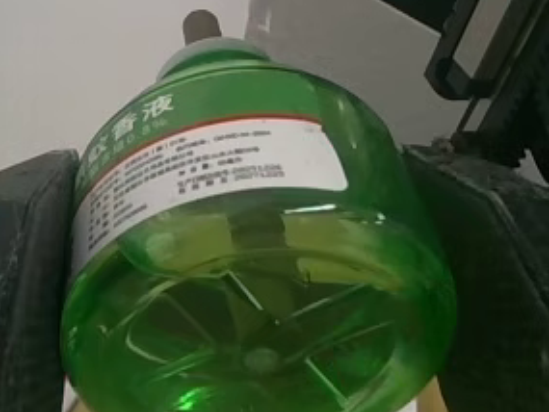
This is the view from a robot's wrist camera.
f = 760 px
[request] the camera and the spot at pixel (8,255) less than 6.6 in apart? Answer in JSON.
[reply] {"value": true}
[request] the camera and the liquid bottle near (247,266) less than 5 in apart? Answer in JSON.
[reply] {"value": true}
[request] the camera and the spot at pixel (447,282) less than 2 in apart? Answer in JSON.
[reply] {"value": false}
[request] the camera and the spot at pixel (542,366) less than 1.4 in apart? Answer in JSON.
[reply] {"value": false}
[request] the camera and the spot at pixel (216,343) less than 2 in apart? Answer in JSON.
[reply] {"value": false}
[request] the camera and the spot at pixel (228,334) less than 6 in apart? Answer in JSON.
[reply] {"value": true}
